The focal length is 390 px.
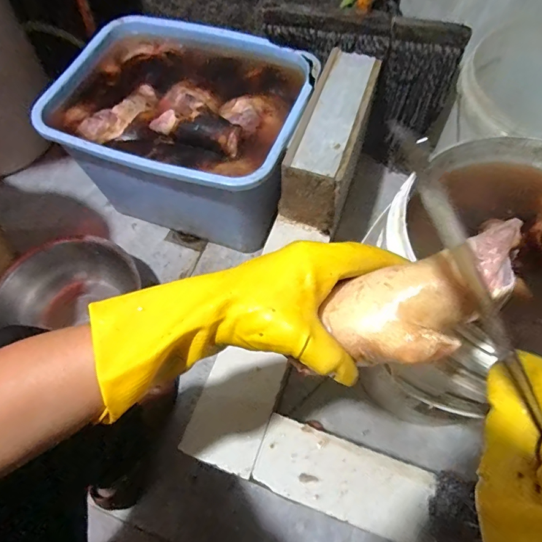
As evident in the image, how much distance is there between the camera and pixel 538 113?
779 mm

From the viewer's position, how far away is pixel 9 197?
101.6 centimetres

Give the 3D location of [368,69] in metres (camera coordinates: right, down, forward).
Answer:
(0.179, -0.372, 0.726)

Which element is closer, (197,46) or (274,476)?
(274,476)

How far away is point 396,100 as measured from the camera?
818mm

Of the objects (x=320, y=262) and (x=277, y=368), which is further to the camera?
(x=277, y=368)

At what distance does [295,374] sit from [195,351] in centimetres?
47.5

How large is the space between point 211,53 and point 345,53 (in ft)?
0.95

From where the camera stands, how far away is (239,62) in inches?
32.44

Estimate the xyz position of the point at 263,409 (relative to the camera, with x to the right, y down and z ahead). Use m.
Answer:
(-0.010, 0.192, 0.541)

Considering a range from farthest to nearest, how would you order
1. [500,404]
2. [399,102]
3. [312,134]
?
1. [399,102]
2. [312,134]
3. [500,404]

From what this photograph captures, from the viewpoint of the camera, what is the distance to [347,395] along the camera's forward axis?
688 mm

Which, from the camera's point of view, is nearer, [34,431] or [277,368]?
[34,431]

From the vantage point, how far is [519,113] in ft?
2.62

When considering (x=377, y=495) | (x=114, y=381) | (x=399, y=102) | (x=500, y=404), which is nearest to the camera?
(x=500, y=404)

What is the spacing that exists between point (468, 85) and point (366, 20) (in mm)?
227

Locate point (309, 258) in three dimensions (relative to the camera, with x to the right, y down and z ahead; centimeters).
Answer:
(2.7, -0.9, 26.9)

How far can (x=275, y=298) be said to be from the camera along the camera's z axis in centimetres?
26.0

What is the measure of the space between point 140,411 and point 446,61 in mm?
898

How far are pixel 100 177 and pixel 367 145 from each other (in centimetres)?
61.6

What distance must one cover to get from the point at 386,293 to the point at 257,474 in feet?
1.18

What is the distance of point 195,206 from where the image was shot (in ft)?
2.53

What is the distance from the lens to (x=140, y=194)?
0.85 meters
